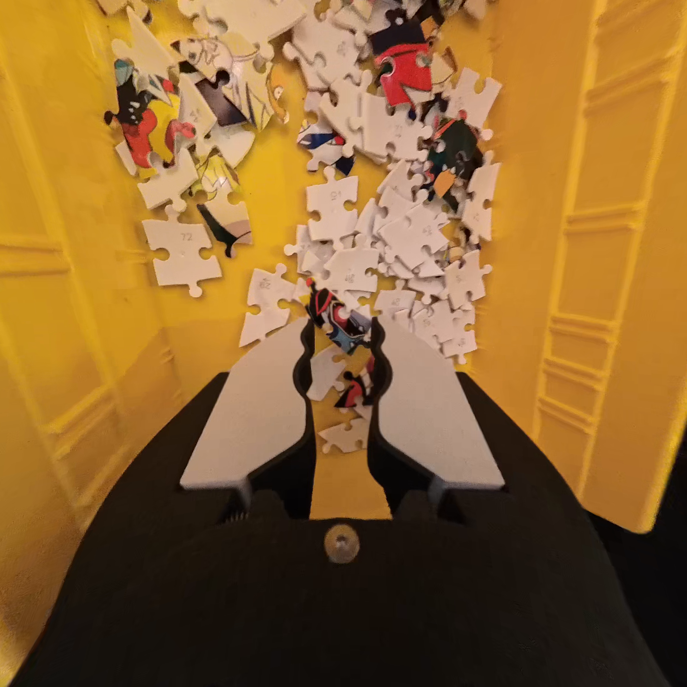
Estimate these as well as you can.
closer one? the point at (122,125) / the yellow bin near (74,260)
It's the yellow bin near (74,260).
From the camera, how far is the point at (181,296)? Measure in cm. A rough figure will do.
About 14 centimeters from the camera.
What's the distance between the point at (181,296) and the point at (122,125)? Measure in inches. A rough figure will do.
Approximately 3 inches.
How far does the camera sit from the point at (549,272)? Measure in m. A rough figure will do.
About 0.14 meters from the camera.
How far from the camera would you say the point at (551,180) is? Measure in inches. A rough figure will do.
I'd say 5 inches.
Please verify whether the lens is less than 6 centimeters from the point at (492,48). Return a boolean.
False
